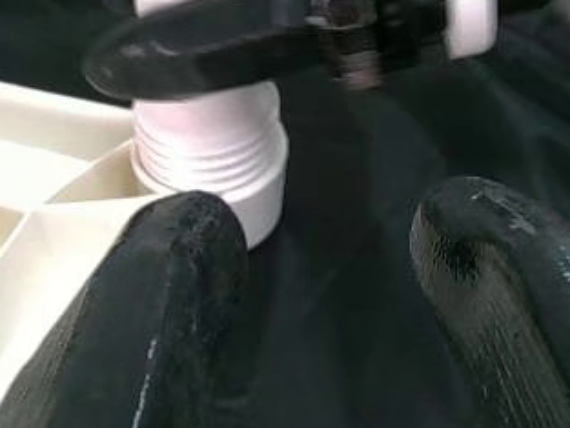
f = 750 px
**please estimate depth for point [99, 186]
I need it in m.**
roughly 0.241 meters

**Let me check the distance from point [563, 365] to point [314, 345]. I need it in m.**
roughly 0.180 meters

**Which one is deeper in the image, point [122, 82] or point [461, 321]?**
point [122, 82]

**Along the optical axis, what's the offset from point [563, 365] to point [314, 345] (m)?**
roughly 0.177 meters

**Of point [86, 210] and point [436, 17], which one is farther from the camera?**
point [86, 210]

